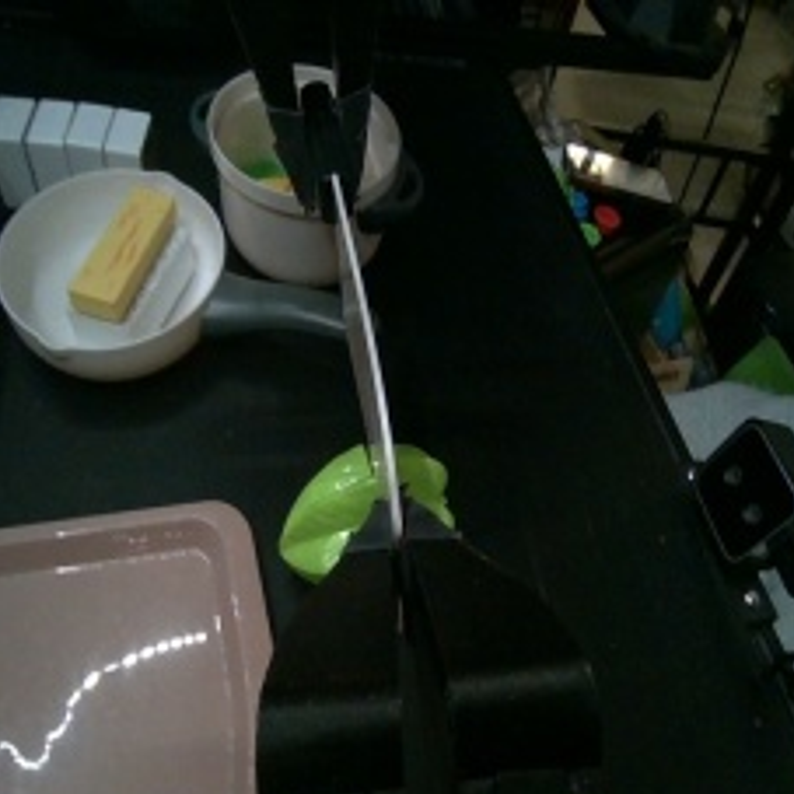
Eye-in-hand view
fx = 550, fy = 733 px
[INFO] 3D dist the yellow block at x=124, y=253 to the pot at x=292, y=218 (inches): 3.5
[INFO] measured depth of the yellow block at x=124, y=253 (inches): 11.3
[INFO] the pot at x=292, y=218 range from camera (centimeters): 30.5
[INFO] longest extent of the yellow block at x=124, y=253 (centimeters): 7.4
